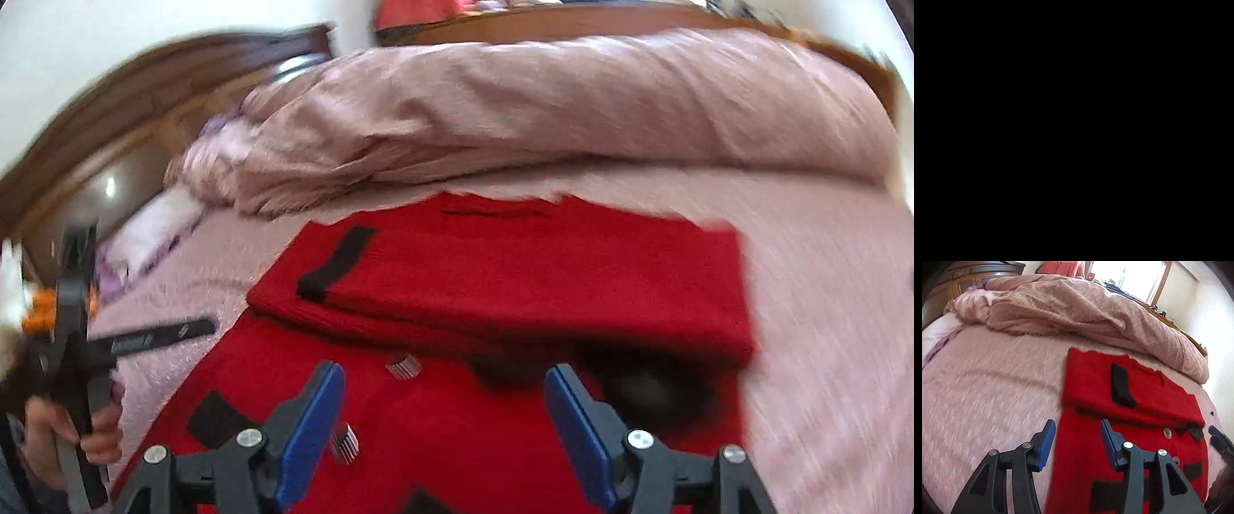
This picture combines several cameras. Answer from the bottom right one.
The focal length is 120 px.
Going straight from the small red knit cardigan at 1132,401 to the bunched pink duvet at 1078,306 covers 29.0 centimetres.
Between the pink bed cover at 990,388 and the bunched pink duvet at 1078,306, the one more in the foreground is the pink bed cover.
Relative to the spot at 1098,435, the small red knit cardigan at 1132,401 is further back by 3.4 centimetres.
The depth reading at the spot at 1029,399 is 17.7 centimetres.
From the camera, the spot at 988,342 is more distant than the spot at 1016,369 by 3.7 centimetres.
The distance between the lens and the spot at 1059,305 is 28.3 centimetres.
